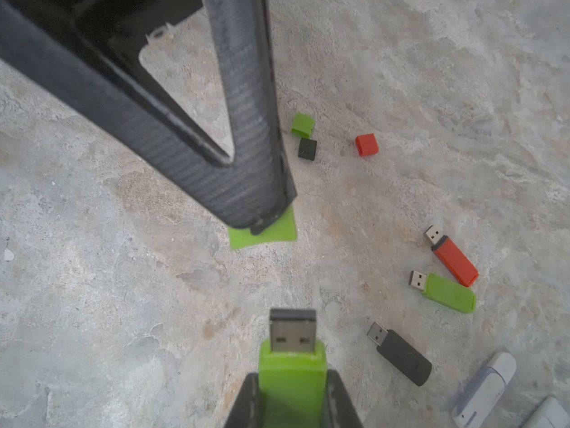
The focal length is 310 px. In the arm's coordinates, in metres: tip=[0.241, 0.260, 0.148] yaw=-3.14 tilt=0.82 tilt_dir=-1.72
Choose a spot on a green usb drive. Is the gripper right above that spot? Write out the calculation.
Green usb drive: at (290, 394)
Going straight down, the gripper lands at: (291, 385)
Gap right in the image ≈ -0.003 m
Gap up in the image ≈ 0.000 m
Image right, in the arm's axes = (cos(yaw), sin(yaw)) = (cos(-3.14), sin(-3.14)) = (-1.000, -0.002)
Image up, in the arm's axes = (-sin(yaw), cos(yaw)) = (0.002, -1.000)
Move = gap right * image right + gap up * image up = -0.003 * (-1.000, -0.002) + 0.000 * (0.002, -1.000) = (0.003, 0.000) m
Goal = tip + move = (0.241, 0.260) + (0.003, 0.000) = (0.244, 0.260) m
Length of the move = sqrt(0.003^2 + 0.000^2) = 0.003 m
Lined up (within 0.02 m)? 0.003 < 0.02, so yes
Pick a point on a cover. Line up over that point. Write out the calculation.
Cover: at (267, 234)
Going straight down, the gripper lands at: (291, 385)
Gap right in the image ≈ -0.012 m
Gap up in the image ≈ 0.037 m
Image right, in the arm's axes = (cos(yaw), sin(yaw)) = (cos(-3.14), sin(-3.14)) = (-1.000, -0.002)
Image up, in the arm's axes = (-sin(yaw), cos(yaw)) = (0.002, -1.000)
Move = gap right * image right + gap up * image up = -0.012 * (-1.000, -0.002) + 0.037 * (0.002, -1.000) = (0.012, -0.037) m
Goal = tip + move = (0.241, 0.260) + (0.012, -0.037) = (0.253, 0.223) m
Length of the move = sqrt(0.012^2 + (-0.037)^2) = 0.039 m
Already lined up (within 0.02 m)? 0.039 >= 0.02, so no
